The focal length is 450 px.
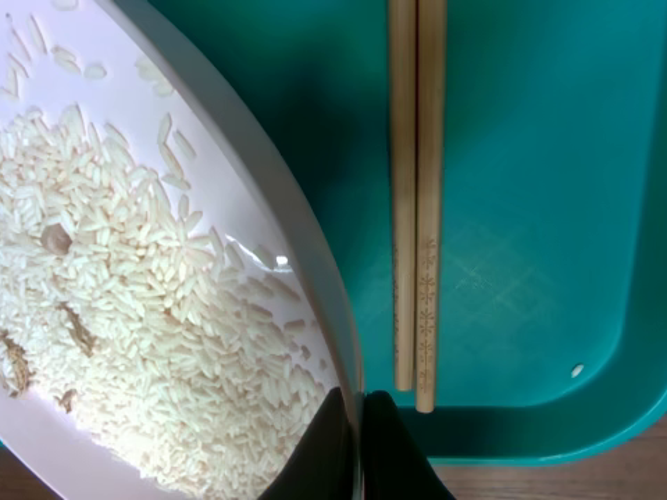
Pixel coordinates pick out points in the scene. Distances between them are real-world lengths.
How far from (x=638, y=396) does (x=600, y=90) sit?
9.8 cm

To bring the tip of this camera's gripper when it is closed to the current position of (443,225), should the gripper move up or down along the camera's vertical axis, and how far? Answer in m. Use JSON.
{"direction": "up", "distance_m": 0.042}

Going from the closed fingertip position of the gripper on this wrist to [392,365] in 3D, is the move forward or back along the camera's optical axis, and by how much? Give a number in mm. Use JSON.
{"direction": "forward", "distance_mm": 71}

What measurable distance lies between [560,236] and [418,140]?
52 millimetres

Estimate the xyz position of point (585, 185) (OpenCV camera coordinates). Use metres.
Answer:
(0.072, -0.018, 0.124)

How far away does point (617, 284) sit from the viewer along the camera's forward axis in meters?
0.135

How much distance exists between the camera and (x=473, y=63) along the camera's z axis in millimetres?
115

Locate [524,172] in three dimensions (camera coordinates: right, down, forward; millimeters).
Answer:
(54, -22, 125)

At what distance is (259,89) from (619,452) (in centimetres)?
18.6

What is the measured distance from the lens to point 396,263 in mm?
144

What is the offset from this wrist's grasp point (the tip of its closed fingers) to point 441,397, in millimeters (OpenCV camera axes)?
(36, 22, 74)

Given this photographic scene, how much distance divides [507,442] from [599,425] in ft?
0.103

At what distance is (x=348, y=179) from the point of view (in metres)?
0.137

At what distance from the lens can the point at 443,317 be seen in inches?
5.99

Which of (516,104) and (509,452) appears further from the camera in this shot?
(509,452)

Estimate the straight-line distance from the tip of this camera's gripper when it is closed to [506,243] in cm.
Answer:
7.3

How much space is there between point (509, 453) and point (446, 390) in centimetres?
3.0

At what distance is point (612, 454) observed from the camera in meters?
0.170

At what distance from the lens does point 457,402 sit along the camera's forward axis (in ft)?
0.554

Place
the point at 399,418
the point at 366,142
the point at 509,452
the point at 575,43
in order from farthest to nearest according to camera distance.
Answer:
1. the point at 509,452
2. the point at 366,142
3. the point at 575,43
4. the point at 399,418

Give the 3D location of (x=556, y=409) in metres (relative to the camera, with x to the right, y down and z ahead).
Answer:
(0.081, 0.058, 0.158)

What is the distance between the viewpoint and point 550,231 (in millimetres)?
132

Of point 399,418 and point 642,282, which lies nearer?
point 399,418

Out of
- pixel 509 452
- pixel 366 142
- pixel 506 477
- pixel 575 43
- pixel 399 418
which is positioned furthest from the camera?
pixel 506 477

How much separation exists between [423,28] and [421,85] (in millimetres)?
14

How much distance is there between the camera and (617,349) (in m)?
0.145

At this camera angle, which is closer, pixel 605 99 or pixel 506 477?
pixel 605 99
